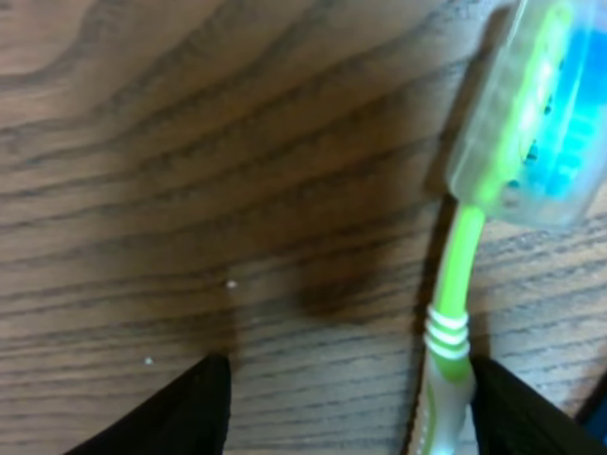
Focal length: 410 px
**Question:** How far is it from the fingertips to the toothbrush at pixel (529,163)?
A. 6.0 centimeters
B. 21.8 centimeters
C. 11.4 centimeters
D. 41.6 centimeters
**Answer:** A

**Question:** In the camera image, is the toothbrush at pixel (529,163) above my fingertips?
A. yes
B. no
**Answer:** A

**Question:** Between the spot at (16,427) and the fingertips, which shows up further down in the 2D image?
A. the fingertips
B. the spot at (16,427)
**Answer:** B

